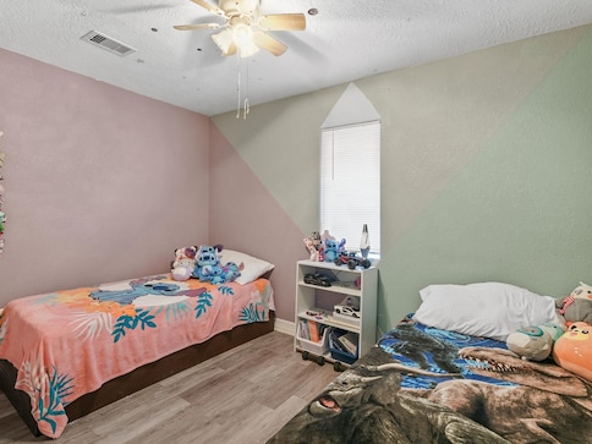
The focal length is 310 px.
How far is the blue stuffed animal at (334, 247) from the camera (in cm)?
292.2
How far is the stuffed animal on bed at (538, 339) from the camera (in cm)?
168.8
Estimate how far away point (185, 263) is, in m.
3.385
